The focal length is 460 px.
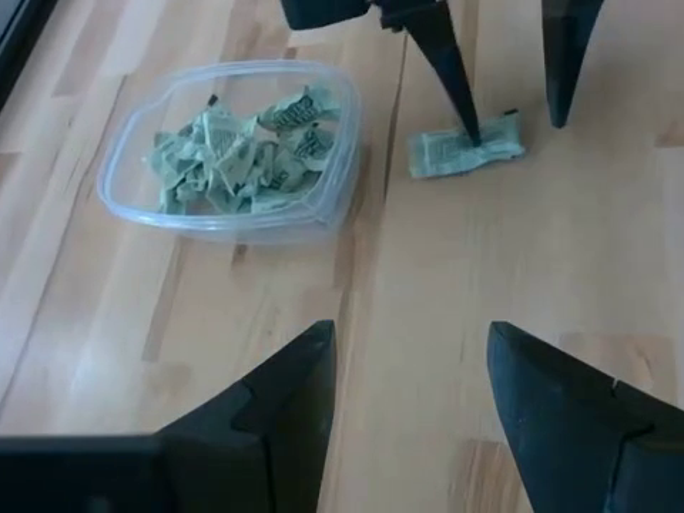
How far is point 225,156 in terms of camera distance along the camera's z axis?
24.9 centimetres

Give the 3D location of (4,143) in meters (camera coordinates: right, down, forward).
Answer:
(-0.273, -0.092, 0.390)

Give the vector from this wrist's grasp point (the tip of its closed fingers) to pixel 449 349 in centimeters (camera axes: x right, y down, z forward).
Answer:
(3.1, 2.2, 9.6)

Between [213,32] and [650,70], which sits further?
[213,32]

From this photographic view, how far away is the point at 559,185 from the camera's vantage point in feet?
0.71

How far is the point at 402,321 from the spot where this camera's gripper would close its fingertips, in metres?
0.11

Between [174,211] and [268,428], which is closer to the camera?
[268,428]

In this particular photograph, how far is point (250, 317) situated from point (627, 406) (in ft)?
0.67

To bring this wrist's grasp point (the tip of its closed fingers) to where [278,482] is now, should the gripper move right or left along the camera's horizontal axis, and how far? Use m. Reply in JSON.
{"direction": "left", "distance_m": 0.026}

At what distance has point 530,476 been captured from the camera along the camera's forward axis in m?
0.08

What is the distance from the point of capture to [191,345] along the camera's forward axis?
0.831 ft

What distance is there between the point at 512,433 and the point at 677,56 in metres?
0.23

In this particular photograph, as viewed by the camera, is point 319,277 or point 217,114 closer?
point 319,277

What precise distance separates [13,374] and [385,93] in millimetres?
282

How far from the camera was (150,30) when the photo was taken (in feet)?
1.26

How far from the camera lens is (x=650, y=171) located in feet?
0.67

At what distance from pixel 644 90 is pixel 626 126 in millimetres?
23

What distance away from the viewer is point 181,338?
0.26 m

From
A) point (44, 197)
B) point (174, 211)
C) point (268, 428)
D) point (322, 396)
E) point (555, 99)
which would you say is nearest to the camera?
point (268, 428)

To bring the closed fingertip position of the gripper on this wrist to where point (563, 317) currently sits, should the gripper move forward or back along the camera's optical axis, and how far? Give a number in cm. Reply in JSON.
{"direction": "forward", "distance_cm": 8.4}

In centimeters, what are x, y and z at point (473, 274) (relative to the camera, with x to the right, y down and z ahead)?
(6.2, 0.8, 21.4)

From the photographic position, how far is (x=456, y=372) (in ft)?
0.66

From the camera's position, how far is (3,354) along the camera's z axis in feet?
0.98

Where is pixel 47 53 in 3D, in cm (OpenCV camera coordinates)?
(-25.9, -18.0, 42.3)

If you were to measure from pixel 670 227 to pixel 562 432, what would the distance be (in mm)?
167

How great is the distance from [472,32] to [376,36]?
61 millimetres

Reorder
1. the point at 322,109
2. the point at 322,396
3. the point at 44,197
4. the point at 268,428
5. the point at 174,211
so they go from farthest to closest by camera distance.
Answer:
the point at 44,197 > the point at 174,211 > the point at 322,109 > the point at 322,396 > the point at 268,428
